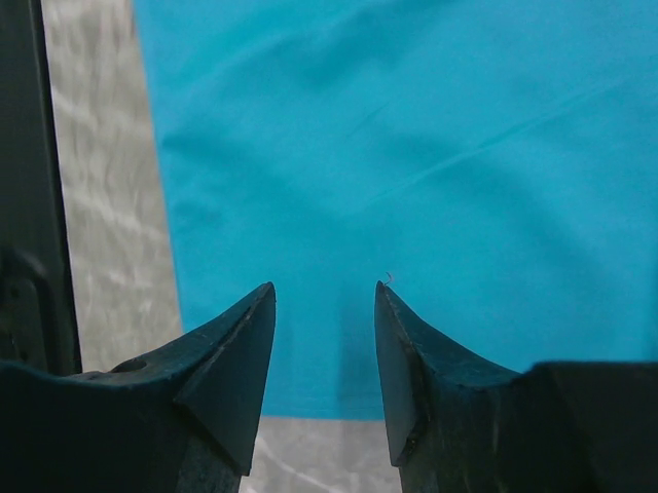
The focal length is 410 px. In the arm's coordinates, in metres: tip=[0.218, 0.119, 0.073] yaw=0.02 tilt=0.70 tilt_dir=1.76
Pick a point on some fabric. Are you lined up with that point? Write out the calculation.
Fabric: at (460, 148)
Where the gripper would land if lowered vertically: (346, 258)
Gap right in the image ≈ 0.055 m
Gap up in the image ≈ 0.055 m
Image right, in the arm's axes = (cos(yaw), sin(yaw)) = (cos(0.02), sin(0.02)) = (1.000, 0.020)
Image up, in the arm's axes = (-sin(yaw), cos(yaw)) = (-0.020, 1.000)
Move = gap right × image right + gap up × image up = 0.055 × (1.000, 0.020) + 0.055 × (-0.020, 1.000) = (0.054, 0.056) m
Target = tip + move = (0.218, 0.119) + (0.054, 0.056) = (0.272, 0.175) m
Length of the move = √(0.054² + 0.056²) = 0.078 m
Lined up (within 0.02 m)? 0.078 ≥ 0.02, so no
